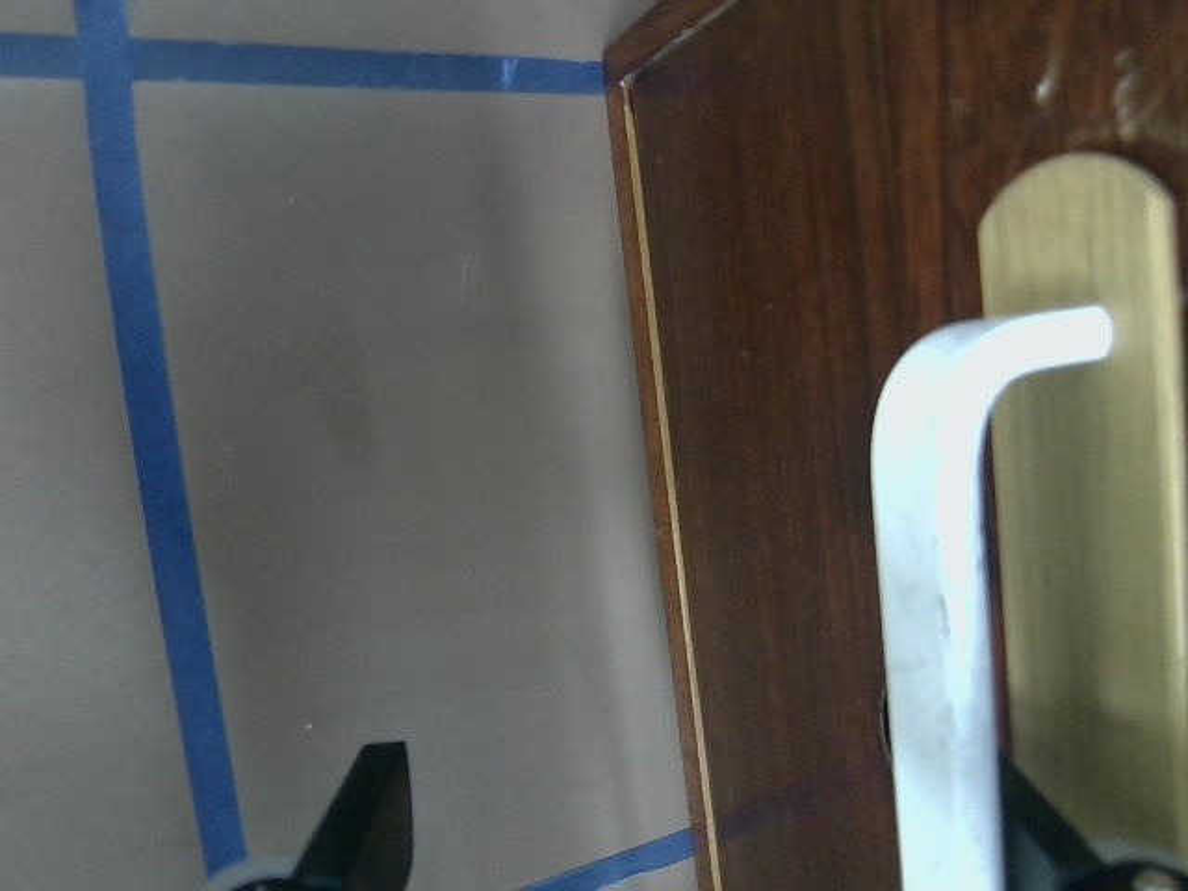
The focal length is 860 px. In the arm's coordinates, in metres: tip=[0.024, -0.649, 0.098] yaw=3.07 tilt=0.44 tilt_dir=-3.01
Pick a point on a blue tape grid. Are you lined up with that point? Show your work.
Blue tape grid: pixel (104, 56)
Where the gripper would land: (502, 642)
Offset right in the picture: about -0.096 m
Offset up in the picture: about 0.151 m
Picture right, in the arm's axes = (cos(yaw), sin(yaw)) = (cos(3.07), sin(3.07)) = (-0.997, 0.072)
Picture up, in the arm's axes = (-sin(yaw), cos(yaw)) = (-0.072, -0.997)
Move = offset right * picture right + offset up * picture up = -0.096 * (-0.997, 0.072) + 0.151 * (-0.072, -0.997) = (0.085, -0.157) m
Target = tip + move = (0.024, -0.649) + (0.085, -0.157) = (0.109, -0.806) m
Length of the move = sqrt(0.085^2 + (-0.157)^2) = 0.179 m
Lined up (within 0.02 m)? 0.179 >= 0.02, so no
